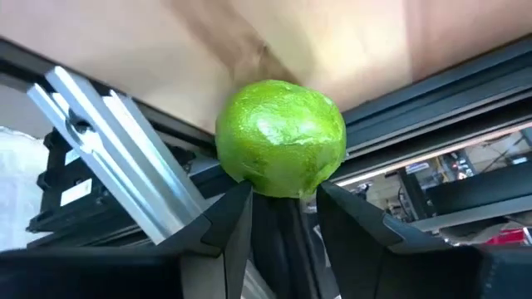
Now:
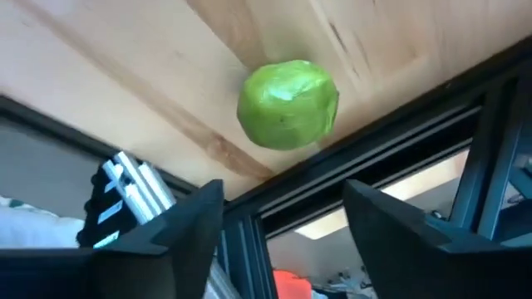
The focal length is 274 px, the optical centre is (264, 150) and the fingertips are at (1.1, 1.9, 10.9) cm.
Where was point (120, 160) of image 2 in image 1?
[63, 85]
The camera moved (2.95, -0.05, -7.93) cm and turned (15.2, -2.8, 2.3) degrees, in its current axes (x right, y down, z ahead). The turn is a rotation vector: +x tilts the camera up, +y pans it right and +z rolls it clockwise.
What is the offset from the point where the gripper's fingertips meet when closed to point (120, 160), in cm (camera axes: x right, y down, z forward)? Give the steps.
Same point in image 1: (63, 85)
Lens distortion: small
Without the rotation = (63, 85) rotated by (-15.2, 2.8, -2.3) degrees = (86, 167)
Disparity in x = 86 - 120 = -34 px
Pixels from centre = 86 - 264 = -178 px
Depth = (focal length * move right - pixels from centre * move ahead) / disparity = (274 * 2.95 - (-178) * (-7.93)) / (-34) = (808.3 - 1411.54) / (-34) = -603.24 / (-34) = 17.7 cm
Right of the camera = (x - centre x) * depth / focal length = (120 - 264) * 17.7 / 274 = -9.3 cm
Down from the camera = (y - centre y) * depth / focal length = (160 - 150) * 17.7 / 274 = 0.6 cm
From the fingertips = (right, down, depth) - fingertips = (-9.3, 0.6, 17.7) - (1.1, 1.9, 10.9) = (-10.4, -1.3, 6.8) cm
Between the fingers? no
